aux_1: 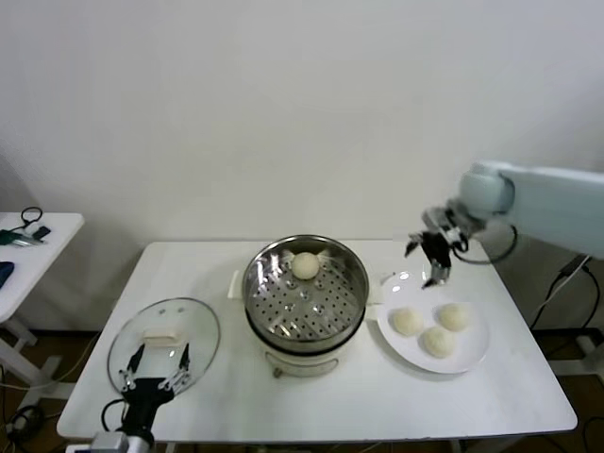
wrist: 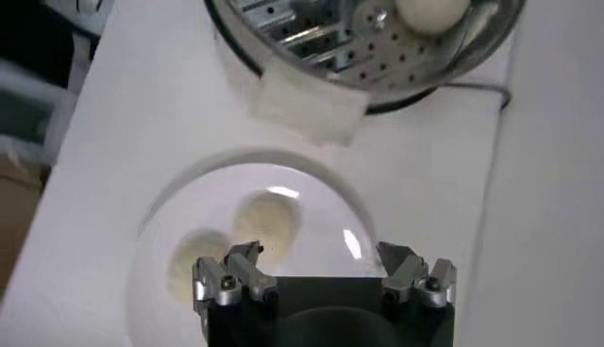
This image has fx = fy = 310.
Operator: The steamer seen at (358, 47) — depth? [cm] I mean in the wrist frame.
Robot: Approximately 30.7 centimeters.
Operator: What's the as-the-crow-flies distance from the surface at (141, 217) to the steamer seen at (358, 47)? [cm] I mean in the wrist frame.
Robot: Approximately 32.8 centimeters.
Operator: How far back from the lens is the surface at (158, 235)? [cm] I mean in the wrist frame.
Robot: Approximately 37.5 centimeters.
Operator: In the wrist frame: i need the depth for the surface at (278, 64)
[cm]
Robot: Approximately 22.9 centimeters.
